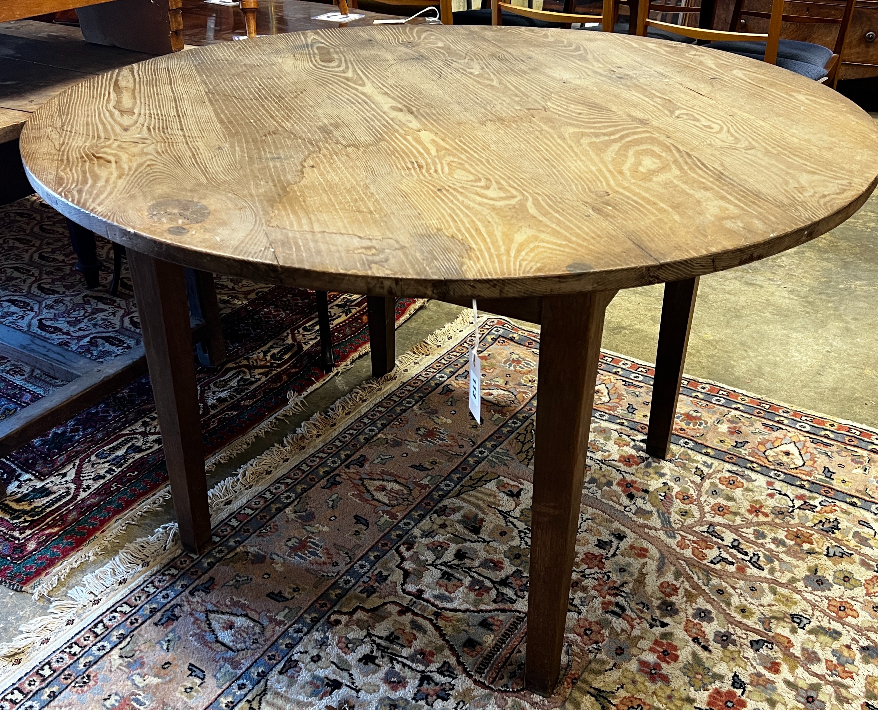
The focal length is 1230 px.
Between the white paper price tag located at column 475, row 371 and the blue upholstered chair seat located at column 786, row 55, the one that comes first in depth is the white paper price tag.
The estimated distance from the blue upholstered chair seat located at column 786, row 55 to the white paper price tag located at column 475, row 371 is 1.9 meters.
